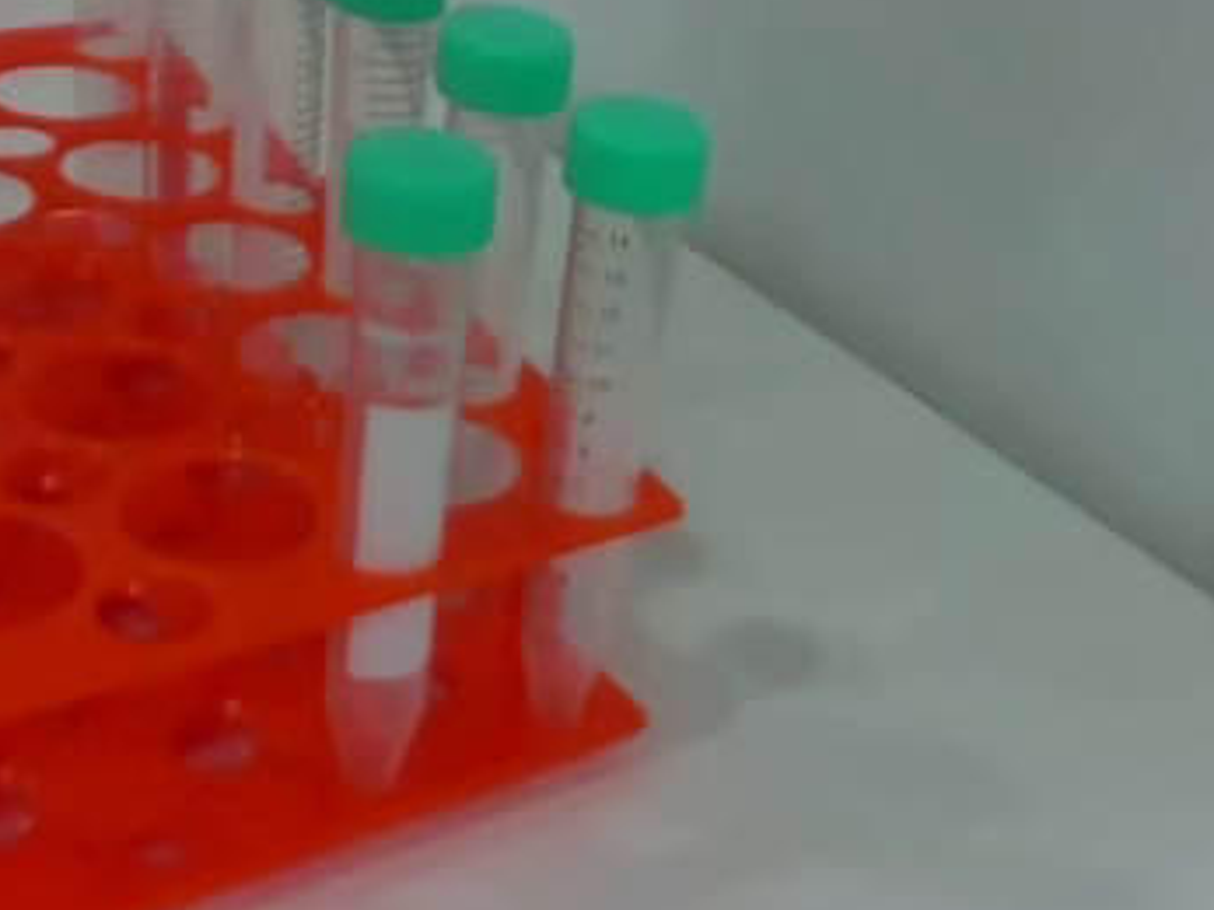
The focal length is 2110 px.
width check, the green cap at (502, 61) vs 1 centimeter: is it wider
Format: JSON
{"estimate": true}
